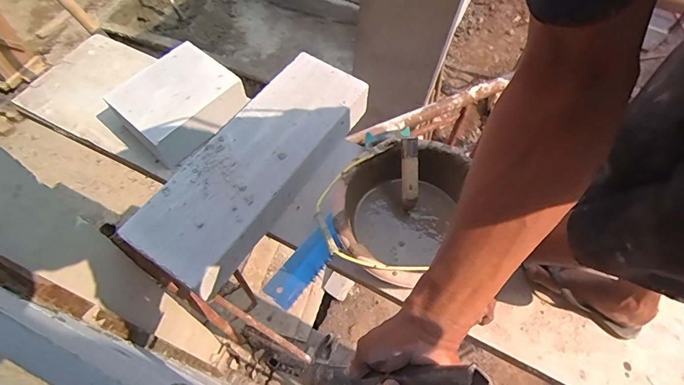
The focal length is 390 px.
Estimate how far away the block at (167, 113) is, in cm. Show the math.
Endpoints: (133, 134), (221, 64)
Real span ≈ 26.8 cm
Apparent span = √((221 − 133)² + (134 − 64)²) = 112 px
Distance from the camera = focal length × real span / apparent span = 390 × 26.8 / 112 = 93.3 cm
